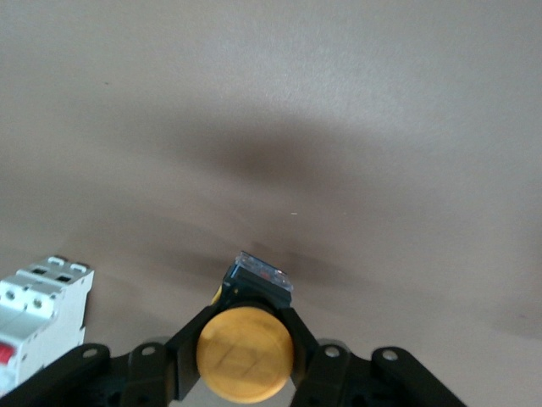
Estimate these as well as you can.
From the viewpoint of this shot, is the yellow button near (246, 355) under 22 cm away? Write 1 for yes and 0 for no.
1

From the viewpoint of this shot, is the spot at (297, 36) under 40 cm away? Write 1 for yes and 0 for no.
1

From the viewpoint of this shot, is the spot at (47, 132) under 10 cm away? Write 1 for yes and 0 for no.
0

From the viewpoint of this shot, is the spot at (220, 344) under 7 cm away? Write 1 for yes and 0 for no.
0

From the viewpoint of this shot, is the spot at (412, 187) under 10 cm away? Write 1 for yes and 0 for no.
0

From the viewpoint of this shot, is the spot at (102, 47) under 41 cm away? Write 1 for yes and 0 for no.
1

